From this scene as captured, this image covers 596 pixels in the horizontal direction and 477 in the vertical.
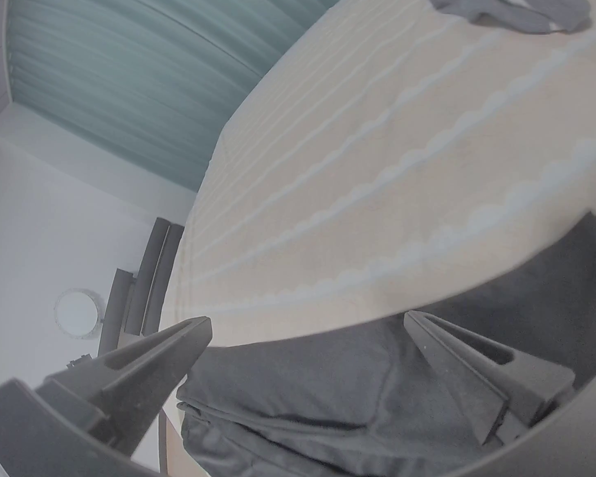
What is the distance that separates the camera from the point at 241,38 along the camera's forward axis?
912 millimetres

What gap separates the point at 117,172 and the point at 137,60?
3.951ft

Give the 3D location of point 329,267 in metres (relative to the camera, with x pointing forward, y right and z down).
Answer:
(0.203, 0.030, 0.028)

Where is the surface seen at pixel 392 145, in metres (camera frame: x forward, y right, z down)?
(0.182, 0.092, -0.088)

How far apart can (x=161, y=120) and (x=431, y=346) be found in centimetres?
203.4

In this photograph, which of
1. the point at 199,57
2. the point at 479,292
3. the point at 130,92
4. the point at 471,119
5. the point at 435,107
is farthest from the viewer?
the point at 130,92

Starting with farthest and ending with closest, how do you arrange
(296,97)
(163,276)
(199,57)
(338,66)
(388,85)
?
(163,276) > (199,57) > (296,97) > (338,66) > (388,85)

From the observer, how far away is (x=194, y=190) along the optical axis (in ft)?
7.45

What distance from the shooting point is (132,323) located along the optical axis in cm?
158.3

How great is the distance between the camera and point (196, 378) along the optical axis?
34.0cm

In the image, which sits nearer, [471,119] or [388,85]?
[471,119]

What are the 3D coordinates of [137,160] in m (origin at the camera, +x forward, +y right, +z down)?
(1.792, -1.681, -0.764)

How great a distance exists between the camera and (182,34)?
0.83m

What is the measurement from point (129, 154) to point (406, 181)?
251.8 centimetres

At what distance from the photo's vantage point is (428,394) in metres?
0.10

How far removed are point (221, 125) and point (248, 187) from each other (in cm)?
140.1

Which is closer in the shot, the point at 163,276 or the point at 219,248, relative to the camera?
the point at 219,248

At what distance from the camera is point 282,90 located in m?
0.54

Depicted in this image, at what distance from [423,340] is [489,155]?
134 millimetres

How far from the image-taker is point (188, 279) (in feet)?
1.94

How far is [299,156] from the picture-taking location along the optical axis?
0.32m

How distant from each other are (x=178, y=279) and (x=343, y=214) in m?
0.68

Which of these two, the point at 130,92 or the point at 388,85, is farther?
the point at 130,92
